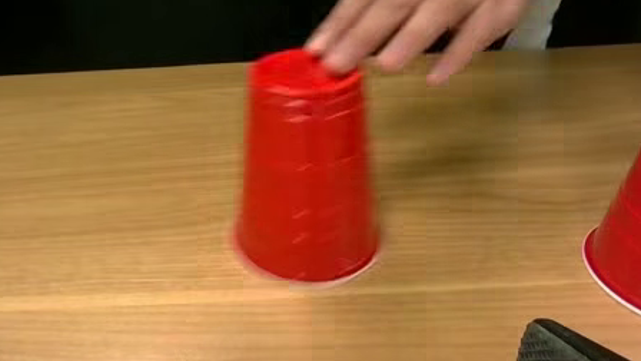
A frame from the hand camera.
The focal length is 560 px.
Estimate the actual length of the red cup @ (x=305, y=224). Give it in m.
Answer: 0.129
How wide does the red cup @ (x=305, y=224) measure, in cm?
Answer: 6.7
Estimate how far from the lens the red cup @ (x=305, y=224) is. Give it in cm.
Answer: 30.7
